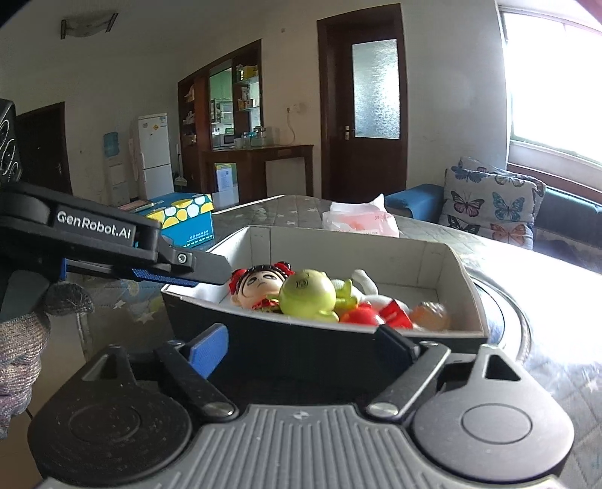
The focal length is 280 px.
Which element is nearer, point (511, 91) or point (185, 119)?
point (511, 91)

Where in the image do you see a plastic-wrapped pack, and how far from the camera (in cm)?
[361,218], 45.2 cm

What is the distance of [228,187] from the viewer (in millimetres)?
3782

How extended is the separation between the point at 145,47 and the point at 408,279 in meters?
5.087

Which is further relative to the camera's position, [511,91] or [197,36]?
[197,36]

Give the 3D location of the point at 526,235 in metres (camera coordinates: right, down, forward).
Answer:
(1.220, -0.135, 1.152)

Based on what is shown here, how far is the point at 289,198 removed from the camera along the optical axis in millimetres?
850

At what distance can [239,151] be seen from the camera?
223.3 cm

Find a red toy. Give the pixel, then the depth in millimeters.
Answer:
(362,316), 214 millimeters

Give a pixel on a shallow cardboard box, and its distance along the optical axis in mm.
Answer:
[350,256], 363 mm

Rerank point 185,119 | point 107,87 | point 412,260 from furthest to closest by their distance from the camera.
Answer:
1. point 185,119
2. point 107,87
3. point 412,260

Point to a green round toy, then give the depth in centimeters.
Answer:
(306,295), 22.0 centimeters

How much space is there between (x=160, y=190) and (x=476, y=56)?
13.658ft

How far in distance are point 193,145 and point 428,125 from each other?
11.578 feet

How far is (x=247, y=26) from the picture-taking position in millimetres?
2415

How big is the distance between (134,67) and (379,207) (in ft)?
15.785

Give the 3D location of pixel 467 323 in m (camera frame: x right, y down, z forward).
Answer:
(0.141, 0.054, 0.204)

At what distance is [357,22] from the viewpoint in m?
1.763

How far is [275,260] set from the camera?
395mm

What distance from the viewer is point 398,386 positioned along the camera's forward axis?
0.066 m

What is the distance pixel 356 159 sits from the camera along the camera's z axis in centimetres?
246.8
